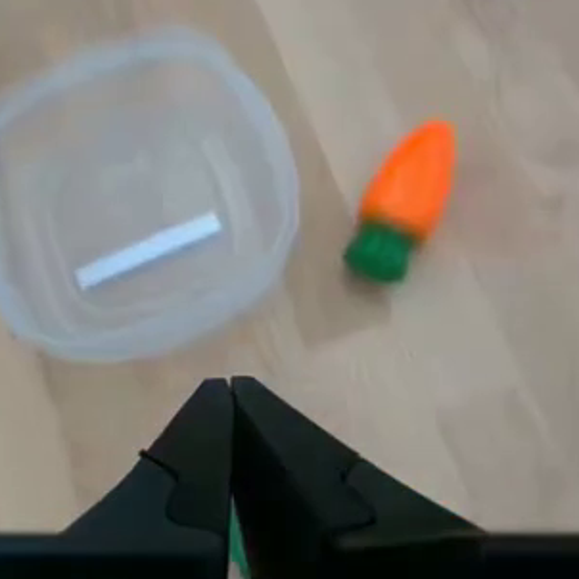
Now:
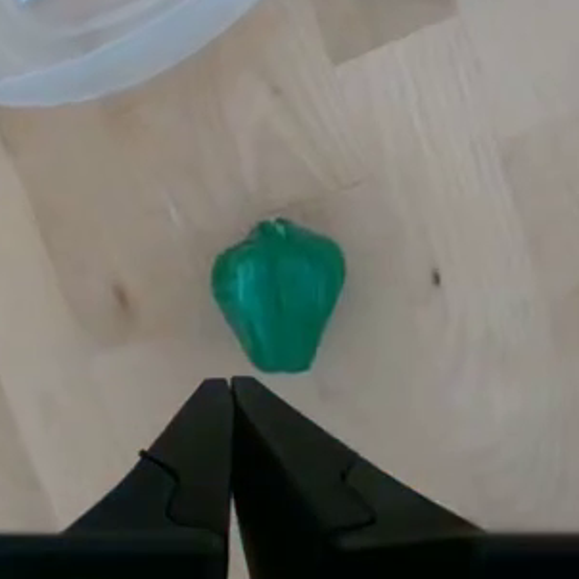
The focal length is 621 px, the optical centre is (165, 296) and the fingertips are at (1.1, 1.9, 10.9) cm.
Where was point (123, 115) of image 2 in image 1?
[148, 377]
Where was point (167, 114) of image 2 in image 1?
[182, 375]
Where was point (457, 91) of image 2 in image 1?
[398, 371]
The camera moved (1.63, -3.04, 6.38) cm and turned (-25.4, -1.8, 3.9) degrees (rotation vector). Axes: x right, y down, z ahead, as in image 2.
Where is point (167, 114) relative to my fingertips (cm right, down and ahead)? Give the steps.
Match in image 1: (182, 375)
Lens distortion: small
With the camera's turn undone = (182, 375) rotated by (25.4, 1.8, -3.9) degrees = (199, 90)
Disparity in x = 199 - 167 = 32 px
Pixels from centre = 199 - 165 = 34 px
Depth = (focal length × move right - pixels from centre × move ahead) / disparity = (621 × 1.63 - 34 × 6.38) / 32 = (1012.23 - 216.92) / 32 = 795.31 / 32 = 24.9 cm
Right of the camera = (x - centre x) × depth / focal length = (167 - 165) × 24.9 / 621 = 0.1 cm
Down from the camera = (y - centre y) × depth / focal length = (114 - 296) × 24.9 / 621 = -7.3 cm
Offset = (right, down, depth) - fingertips = (0.1, -7.3, 24.9) - (1.1, 1.9, 10.9) = (-1.0, -9.2, 14.0) cm
Between the fingers? no
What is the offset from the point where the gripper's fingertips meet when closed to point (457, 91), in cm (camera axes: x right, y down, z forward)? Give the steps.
Match in image 1: (398, 371)
Lens distortion: small, but the shift is too small to rely on once the turn is undone
Depth by eye ≈ 23.2 cm
Right of the camera = (x - centre x) × depth / focal length = (457 - 165) × 23.2 / 621 = 10.9 cm
Down from the camera = (y - centre y) × depth / focal length = (91 - 296) × 23.2 / 621 = -7.7 cm
Offset = (right, down, depth) - fingertips = (10.9, -7.7, 23.2) - (1.1, 1.9, 10.9) = (9.8, -9.6, 12.3) cm
Between the fingers? no
